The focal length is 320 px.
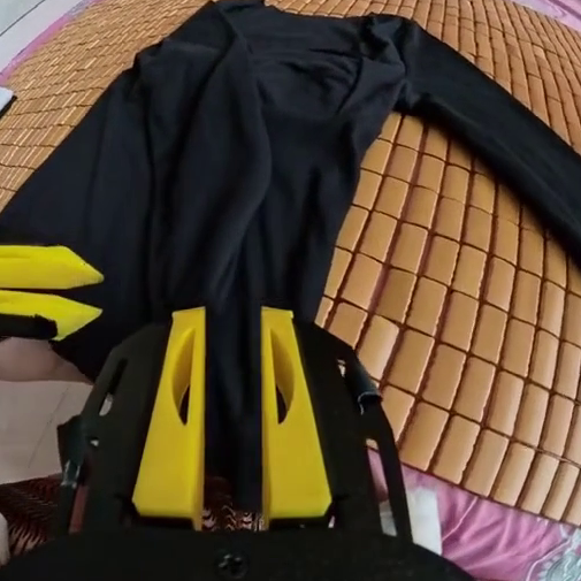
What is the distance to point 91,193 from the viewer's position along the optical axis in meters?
0.304

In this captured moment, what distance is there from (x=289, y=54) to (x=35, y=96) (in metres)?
0.575

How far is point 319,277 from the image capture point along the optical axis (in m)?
0.246

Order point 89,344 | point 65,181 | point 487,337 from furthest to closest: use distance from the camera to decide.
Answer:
point 65,181
point 89,344
point 487,337

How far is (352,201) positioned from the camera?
28.0 centimetres

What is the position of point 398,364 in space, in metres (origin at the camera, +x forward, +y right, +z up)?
(0.224, 0.078, -0.051)

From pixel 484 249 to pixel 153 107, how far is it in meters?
0.380

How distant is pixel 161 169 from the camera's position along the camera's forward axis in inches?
11.94

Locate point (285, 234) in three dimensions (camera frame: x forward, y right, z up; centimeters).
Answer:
(26.2, -0.3, 4.6)

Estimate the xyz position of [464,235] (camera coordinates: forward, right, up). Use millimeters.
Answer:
(260, 150, 48)

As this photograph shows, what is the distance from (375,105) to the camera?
29.4 cm

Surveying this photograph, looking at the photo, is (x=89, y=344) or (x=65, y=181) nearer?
(x=89, y=344)

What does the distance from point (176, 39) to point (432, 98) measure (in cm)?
38.3

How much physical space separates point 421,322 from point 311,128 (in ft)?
0.657

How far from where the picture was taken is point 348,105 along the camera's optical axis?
297mm

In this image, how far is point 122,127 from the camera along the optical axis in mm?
338

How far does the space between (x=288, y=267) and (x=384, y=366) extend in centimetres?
10.3

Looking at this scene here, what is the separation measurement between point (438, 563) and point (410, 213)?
266 mm

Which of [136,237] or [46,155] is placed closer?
[136,237]

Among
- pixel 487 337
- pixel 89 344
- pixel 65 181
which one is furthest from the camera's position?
pixel 65 181

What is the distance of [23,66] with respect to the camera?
61.9 centimetres

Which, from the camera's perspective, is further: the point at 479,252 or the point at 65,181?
the point at 65,181

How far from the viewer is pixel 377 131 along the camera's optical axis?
291 mm
